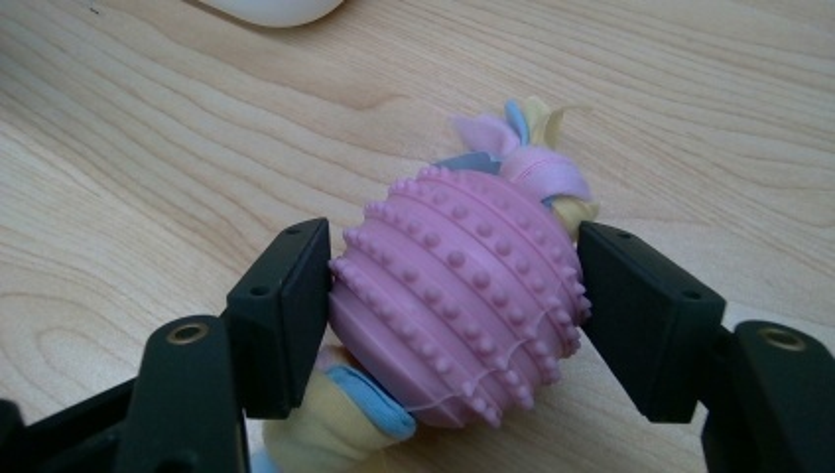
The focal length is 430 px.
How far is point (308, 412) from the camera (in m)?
0.078
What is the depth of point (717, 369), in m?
0.065
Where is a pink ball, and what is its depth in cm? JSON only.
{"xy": [459, 304], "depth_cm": 7.3}
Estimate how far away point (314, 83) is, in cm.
16.0
